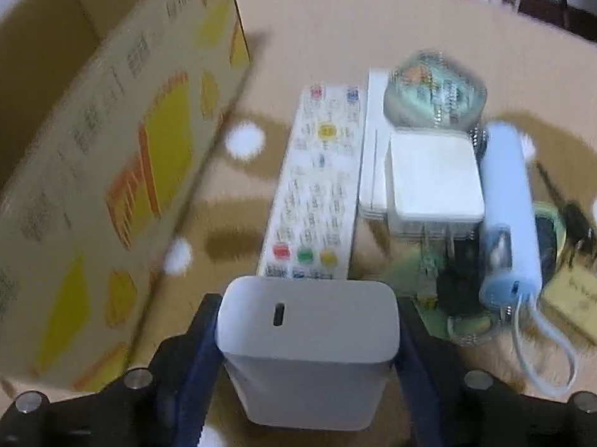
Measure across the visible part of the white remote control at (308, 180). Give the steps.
True size ~ 4.2 cm
Opposite edges: (280, 176), (357, 188)
Size in pixels = sqrt((357 - 280)**2 + (188 - 176)**2) = 78 px
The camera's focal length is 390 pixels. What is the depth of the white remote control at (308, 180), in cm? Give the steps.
Depth = focal length * true size / size in pixels = 390 * 4.2 / 78 = 21.0 cm
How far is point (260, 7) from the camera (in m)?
0.34
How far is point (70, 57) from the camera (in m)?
0.26
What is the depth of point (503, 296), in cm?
14.9
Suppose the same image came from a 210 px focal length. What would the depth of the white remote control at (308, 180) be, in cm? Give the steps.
Depth = focal length * true size / size in pixels = 210 * 4.2 / 78 = 11.3 cm
